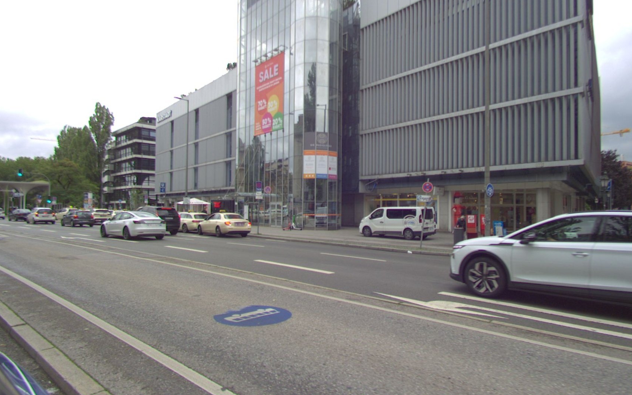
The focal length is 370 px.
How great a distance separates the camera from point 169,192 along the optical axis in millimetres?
69215

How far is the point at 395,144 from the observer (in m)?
30.3

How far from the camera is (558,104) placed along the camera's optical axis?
21.6 m

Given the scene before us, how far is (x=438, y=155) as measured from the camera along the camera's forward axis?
1084 inches

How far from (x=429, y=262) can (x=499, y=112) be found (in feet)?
55.3

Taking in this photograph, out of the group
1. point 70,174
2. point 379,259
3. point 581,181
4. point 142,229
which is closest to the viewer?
point 379,259

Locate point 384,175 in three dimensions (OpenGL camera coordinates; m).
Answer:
(5.69, 1.74, -30.78)

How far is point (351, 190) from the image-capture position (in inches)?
1363

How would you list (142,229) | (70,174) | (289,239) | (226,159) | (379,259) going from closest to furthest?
(379,259)
(142,229)
(289,239)
(226,159)
(70,174)

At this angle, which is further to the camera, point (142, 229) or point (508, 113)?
point (508, 113)

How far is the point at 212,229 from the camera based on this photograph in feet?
74.3

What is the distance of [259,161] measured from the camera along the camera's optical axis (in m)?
39.1

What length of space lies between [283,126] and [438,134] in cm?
1319

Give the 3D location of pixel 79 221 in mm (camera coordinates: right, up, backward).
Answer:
(-20142, -2020, -31831)

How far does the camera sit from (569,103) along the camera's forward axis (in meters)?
22.0

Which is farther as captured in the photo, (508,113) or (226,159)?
(226,159)

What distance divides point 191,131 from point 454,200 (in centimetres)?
4760

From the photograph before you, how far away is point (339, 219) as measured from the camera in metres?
32.0

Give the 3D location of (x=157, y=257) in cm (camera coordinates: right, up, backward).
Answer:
(-433, -159, -1020)

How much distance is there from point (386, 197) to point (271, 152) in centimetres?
1402

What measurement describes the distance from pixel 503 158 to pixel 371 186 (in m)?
11.5

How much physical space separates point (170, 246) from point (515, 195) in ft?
96.4

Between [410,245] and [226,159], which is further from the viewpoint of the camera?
[226,159]
